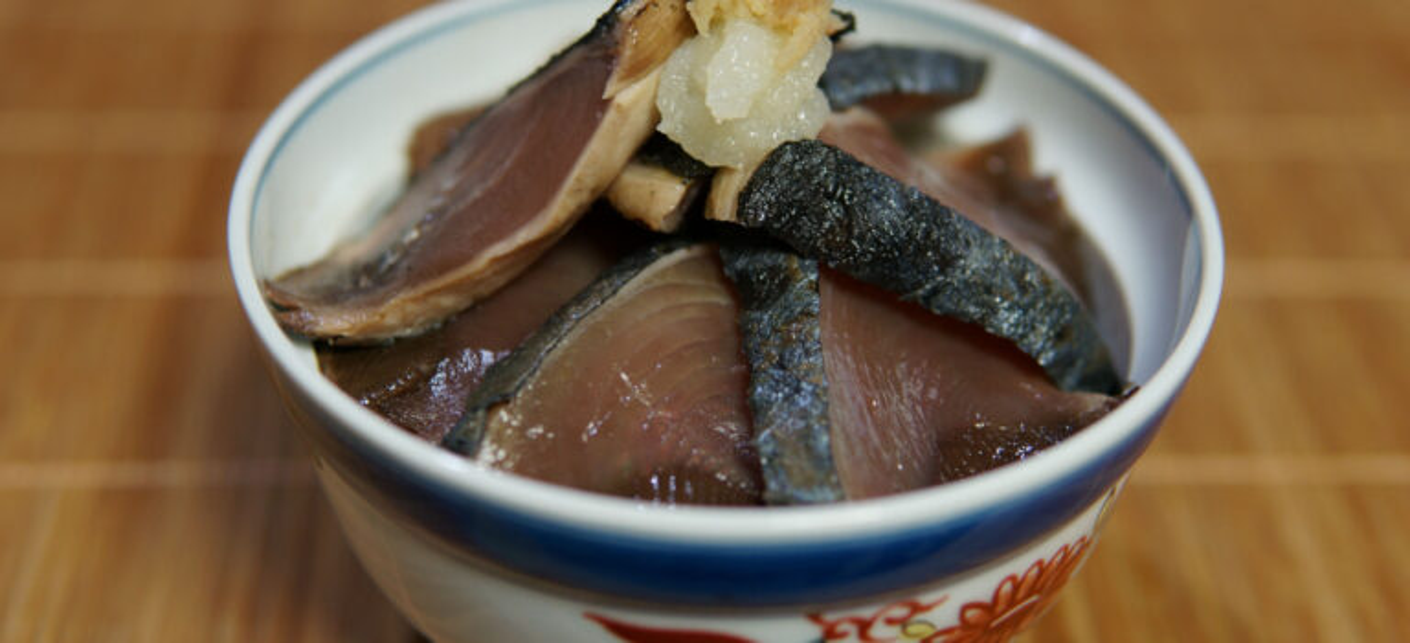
Distance of the grated daikon topping at (740, 92) relative to the raw fish slice at (922, 258)? [cm] 3.0 cm.
Distance of the point at (713, 96) relative to the point at (770, 120)? [cm] 1.0 cm.
Distance of the point at (698, 335) relative to the point at (1098, 445)? [cm] 5.4 cm.
Tell me how far into the scene the grated daikon topping at (740, 92) sits, measured from the camera. [cm] 21.5 cm.
How much distance separates the camera from the raw fish slice at (922, 258)? [cm] 22.0 cm.
In this picture, how far from the camera is the point at (698, 335)? [cm] 22.5 cm.
